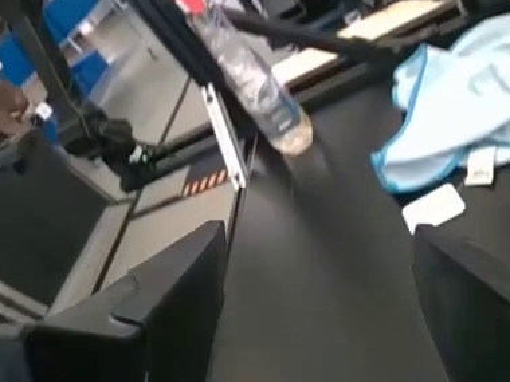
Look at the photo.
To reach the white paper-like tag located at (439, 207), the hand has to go right.
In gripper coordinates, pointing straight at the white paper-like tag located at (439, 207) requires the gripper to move down.
